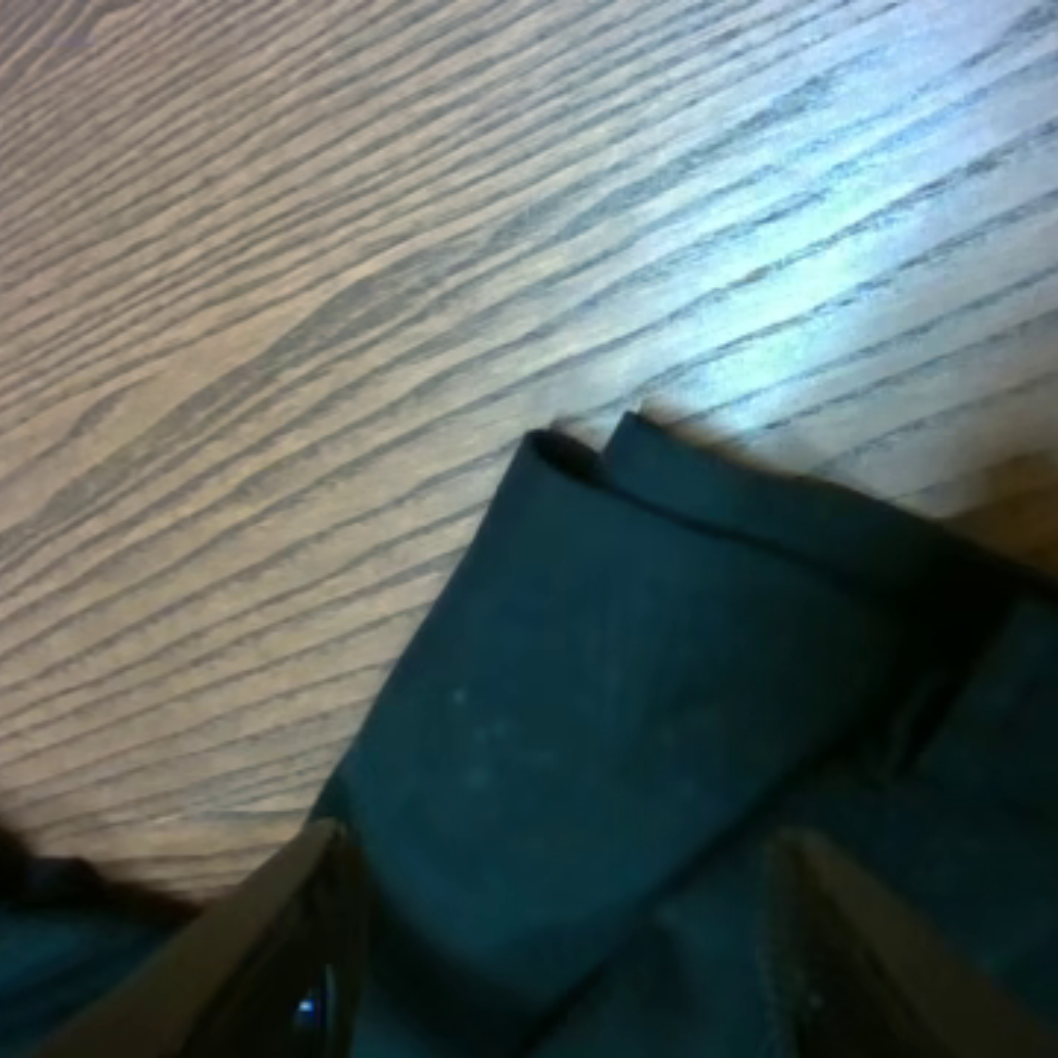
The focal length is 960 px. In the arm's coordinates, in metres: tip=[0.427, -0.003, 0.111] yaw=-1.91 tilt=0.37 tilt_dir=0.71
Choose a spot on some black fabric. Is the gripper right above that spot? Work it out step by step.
Black fabric: pixel (727, 659)
Going straight down, the gripper lands at: (732, 573)
Gap right in the picture: about 0.000 m
Gap up in the picture: about -0.018 m
Picture right, in the arm's axes = (cos(yaw), sin(yaw)) = (cos(-1.91), sin(-1.91)) = (-0.333, -0.943)
Picture up, in the arm's axes = (-sin(yaw), cos(yaw)) = (0.943, -0.333)
Move = gap right * picture right + gap up * picture up = 0.000 * (-0.333, -0.943) + (-0.018) * (0.943, -0.333) = (-0.017, 0.006) m
New position = tip + move = (0.427, -0.003) + (-0.017, 0.006) = (0.410, 0.003) m
Distance to move = sqrt((-0.017)^2 + 0.006^2) = 0.018 m
Lined up (within 0.02 m)? 0.018 < 0.02, so yes
